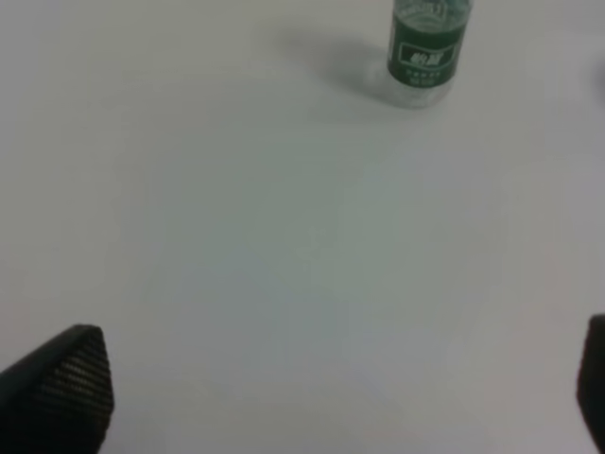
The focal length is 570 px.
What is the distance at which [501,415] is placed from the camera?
0.316 m

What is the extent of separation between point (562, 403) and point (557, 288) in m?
0.078

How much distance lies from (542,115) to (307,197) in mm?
208

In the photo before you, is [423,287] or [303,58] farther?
[303,58]

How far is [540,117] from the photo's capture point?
0.466 meters

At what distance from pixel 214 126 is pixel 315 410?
243mm

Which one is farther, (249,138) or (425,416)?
(249,138)

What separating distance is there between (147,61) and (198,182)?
0.152 m

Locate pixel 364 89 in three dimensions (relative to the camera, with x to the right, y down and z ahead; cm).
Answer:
(4.8, -11.9, 48.6)

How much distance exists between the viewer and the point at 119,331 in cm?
34.6

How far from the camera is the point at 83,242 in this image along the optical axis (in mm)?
388

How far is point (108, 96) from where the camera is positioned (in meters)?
0.477

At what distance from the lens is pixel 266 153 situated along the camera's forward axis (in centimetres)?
44.0

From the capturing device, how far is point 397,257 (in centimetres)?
38.2

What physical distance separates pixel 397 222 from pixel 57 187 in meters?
0.245

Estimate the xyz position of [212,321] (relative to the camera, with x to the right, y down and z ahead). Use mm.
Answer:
(-58, 55, 351)

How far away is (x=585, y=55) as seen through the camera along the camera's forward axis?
0.517 meters

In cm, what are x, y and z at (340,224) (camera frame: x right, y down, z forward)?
(2.3, -0.4, 39.8)

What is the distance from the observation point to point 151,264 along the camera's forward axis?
37.7 centimetres

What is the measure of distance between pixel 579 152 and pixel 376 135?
15.4 centimetres
